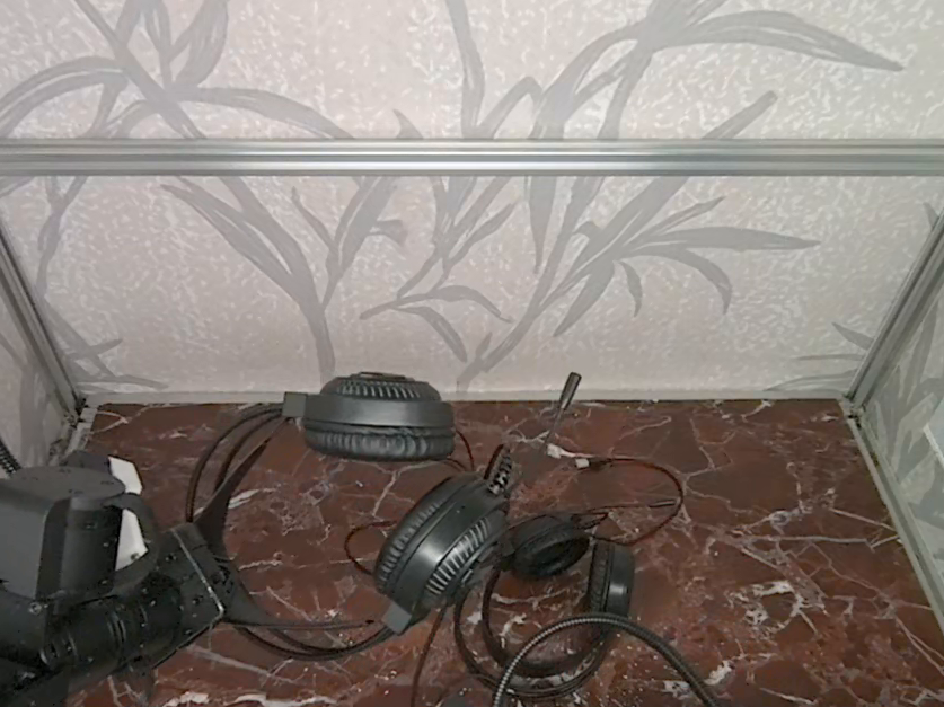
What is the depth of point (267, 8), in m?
0.860
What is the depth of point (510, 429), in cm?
120.9
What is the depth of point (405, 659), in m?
0.973
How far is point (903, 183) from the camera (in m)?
1.015
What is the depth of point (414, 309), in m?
1.163
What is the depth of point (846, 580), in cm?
104.3
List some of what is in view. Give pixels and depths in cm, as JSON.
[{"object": "small headphones black cable", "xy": [582, 462], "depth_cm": 115.7}]
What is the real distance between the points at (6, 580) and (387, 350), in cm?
85.0
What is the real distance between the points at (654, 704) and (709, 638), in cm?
11.6
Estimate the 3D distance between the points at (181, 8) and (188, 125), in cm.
12.7
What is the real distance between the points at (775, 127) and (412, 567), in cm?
76.8
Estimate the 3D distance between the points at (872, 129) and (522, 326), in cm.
48.1
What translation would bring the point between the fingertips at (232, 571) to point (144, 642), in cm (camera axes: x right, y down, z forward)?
-2.1, 2.7, -13.2
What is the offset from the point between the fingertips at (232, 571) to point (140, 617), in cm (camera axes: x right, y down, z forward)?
-2.3, 1.1, -13.5
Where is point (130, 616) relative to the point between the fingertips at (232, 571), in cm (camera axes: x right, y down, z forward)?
-2.6, 1.0, -14.2
